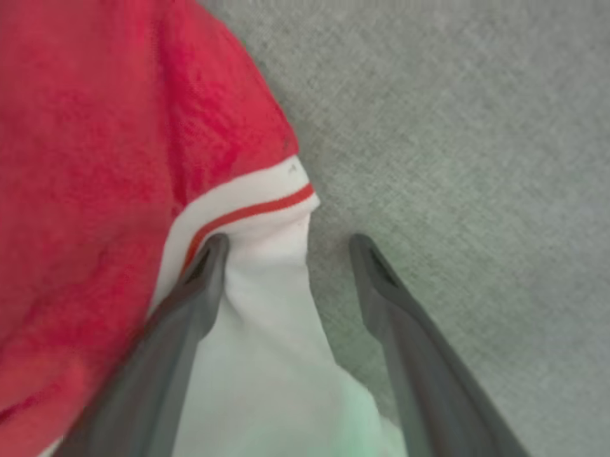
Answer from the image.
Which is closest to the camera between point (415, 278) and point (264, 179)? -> point (264, 179)
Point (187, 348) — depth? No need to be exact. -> 7 centimetres
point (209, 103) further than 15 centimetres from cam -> no
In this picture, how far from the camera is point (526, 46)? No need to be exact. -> 9 centimetres
